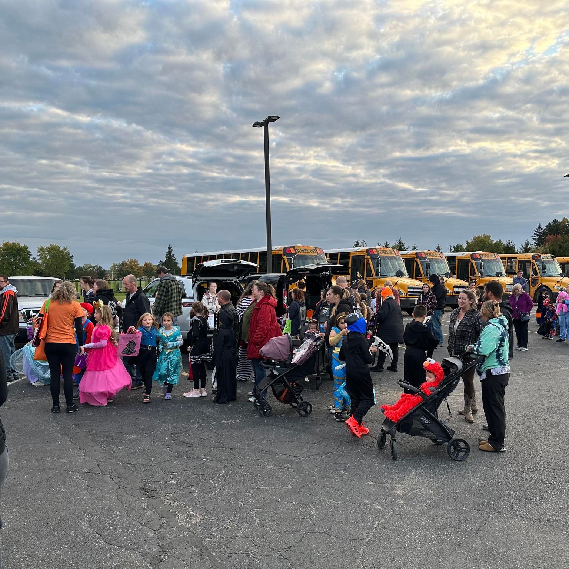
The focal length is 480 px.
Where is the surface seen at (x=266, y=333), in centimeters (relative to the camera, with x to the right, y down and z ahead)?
(-28, 76, 750)

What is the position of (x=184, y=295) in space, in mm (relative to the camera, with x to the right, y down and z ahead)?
(-2401, 253, 11594)

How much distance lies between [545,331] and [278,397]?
11.3 metres

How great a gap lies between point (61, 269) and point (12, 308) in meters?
46.5

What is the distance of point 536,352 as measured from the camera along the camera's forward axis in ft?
39.7

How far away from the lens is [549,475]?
4.68 meters

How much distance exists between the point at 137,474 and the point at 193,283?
730cm

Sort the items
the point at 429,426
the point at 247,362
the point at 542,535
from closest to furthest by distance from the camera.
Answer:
the point at 542,535 < the point at 429,426 < the point at 247,362

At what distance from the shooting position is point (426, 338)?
6828 millimetres

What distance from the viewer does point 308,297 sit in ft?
43.0

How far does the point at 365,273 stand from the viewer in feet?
73.6

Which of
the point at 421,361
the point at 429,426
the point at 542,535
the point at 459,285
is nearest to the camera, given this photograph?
the point at 542,535

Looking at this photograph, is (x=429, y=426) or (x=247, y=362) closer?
(x=429, y=426)

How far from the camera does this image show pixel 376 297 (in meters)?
12.2

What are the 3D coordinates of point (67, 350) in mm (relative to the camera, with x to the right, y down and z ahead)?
(-2986, 915, 6660)

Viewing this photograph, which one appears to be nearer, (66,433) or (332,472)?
(332,472)

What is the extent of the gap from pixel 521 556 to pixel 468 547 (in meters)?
0.34

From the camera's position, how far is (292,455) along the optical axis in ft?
17.0

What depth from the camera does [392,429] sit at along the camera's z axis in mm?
5172

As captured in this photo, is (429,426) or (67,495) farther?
(429,426)

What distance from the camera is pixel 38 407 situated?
7.08m

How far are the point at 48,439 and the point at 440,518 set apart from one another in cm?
442

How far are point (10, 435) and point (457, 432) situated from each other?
5.45 m
